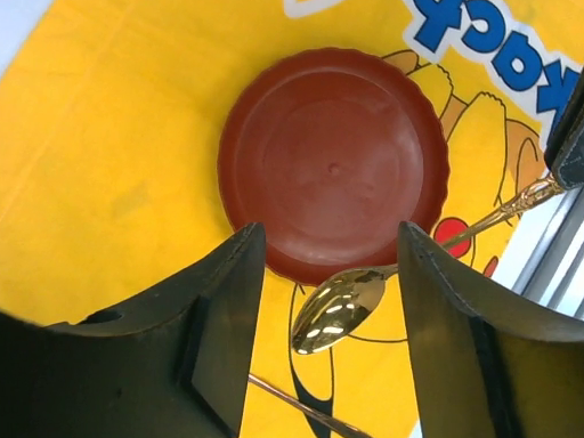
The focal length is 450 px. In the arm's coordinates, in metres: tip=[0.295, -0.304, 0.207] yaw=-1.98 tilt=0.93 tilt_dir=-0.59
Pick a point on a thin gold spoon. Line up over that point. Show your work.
Thin gold spoon: at (339, 305)
Going straight down, the gripper lands at: (274, 212)
Gap right in the picture ~ 0.015 m
Gap up in the picture ~ -0.035 m
Picture right, in the arm's axes = (cos(yaw), sin(yaw)) = (cos(-1.98), sin(-1.98)) = (-0.398, -0.917)
Picture up, in the arm's axes = (-sin(yaw), cos(yaw)) = (0.917, -0.398)
Move = gap right * picture right + gap up * picture up = 0.015 * (-0.398, -0.917) + (-0.035) * (0.917, -0.398) = (-0.038, 0.000) m
New position = tip + move = (0.295, -0.304) + (-0.038, 0.000) = (0.257, -0.304) m
Distance to move = sqrt((-0.038)**2 + 0.000**2) = 0.038 m
Lined up already (within 0.02 m)? 0.038 >= 0.02, so no
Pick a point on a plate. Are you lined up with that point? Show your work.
Plate: at (334, 148)
Going straight down, the gripper lands at: (274, 212)
Gap right in the picture ~ 0.046 m
Gap up in the picture ~ 0.048 m
Picture right, in the arm's axes = (cos(yaw), sin(yaw)) = (cos(-1.98), sin(-1.98)) = (-0.398, -0.917)
Picture up, in the arm's axes = (-sin(yaw), cos(yaw)) = (0.917, -0.398)
Move = gap right * picture right + gap up * picture up = 0.046 * (-0.398, -0.917) + 0.048 * (0.917, -0.398) = (0.026, -0.061) m
New position = tip + move = (0.295, -0.304) + (0.026, -0.061) = (0.321, -0.365) m
Distance to move = sqrt(0.026**2 + (-0.061)**2) = 0.066 m
Lined up (within 0.02 m)? 0.066 >= 0.02, so no
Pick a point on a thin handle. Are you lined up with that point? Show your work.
Thin handle: at (337, 424)
Going straight down, the gripper lands at: (274, 212)
Gap right in the picture ~ 0.050 m
Gap up in the picture ~ -0.167 m
Picture right, in the arm's axes = (cos(yaw), sin(yaw)) = (cos(-1.98), sin(-1.98)) = (-0.398, -0.917)
Picture up, in the arm's axes = (-sin(yaw), cos(yaw)) = (0.917, -0.398)
Move = gap right * picture right + gap up * picture up = 0.050 * (-0.398, -0.917) + (-0.167) * (0.917, -0.398) = (-0.173, 0.021) m
New position = tip + move = (0.295, -0.304) + (-0.173, 0.021) = (0.122, -0.283) m
Distance to move = sqrt((-0.173)**2 + 0.021**2) = 0.174 m
Lined up (within 0.02 m)? 0.174 >= 0.02, so no
